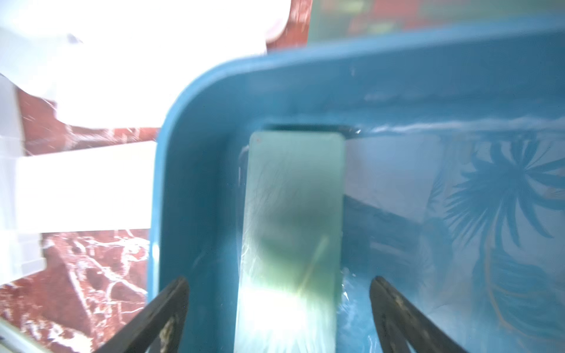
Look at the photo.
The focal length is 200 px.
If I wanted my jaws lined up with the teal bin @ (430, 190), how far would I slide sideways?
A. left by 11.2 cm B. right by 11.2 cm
B.

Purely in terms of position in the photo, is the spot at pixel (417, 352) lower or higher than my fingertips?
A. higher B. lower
B.

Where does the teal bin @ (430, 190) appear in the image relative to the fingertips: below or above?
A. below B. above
B.

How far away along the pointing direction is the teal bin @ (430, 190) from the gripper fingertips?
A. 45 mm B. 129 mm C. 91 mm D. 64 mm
D.

